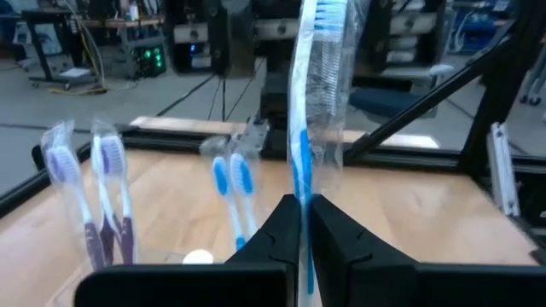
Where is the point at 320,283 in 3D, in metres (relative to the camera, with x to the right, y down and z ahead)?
(0.014, 0.038, 0.083)

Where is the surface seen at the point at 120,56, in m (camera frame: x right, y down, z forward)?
(-2.412, -1.552, 4.273)

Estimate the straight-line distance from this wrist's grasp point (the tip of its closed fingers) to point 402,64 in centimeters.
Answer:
13.1

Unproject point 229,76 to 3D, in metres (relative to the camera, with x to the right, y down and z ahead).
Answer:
(-0.032, -0.056, 0.194)

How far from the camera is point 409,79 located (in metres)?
0.93

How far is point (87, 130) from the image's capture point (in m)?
2.57

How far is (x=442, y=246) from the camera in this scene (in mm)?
352

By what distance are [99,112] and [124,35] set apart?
1795 mm

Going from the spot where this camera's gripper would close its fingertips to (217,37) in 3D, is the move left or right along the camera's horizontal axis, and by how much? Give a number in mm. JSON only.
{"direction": "left", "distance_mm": 48}

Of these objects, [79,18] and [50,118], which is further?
[79,18]

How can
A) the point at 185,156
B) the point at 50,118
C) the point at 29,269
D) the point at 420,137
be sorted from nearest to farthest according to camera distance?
the point at 29,269
the point at 185,156
the point at 420,137
the point at 50,118

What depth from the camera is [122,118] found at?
2.84 m

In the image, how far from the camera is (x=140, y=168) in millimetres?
491

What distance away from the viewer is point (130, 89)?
147.78 inches

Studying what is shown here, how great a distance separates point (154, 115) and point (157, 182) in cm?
274.3

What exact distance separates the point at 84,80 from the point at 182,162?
4.31 metres

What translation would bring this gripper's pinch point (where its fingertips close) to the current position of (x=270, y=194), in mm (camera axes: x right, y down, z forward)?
(-19, 41, 328)

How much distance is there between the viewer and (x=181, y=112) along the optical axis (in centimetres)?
303.0

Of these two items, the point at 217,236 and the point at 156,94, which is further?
the point at 156,94

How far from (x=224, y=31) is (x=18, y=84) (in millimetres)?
4989

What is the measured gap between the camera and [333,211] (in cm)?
8.7

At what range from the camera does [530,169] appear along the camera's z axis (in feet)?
1.61

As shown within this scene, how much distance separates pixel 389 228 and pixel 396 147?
228 mm

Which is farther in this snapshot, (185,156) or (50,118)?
(50,118)

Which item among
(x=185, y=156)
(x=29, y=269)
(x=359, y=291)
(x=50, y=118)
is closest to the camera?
(x=359, y=291)

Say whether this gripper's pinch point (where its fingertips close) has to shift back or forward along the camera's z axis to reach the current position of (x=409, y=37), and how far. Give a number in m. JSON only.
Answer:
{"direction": "forward", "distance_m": 0.070}

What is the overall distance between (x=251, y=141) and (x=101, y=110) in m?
3.13
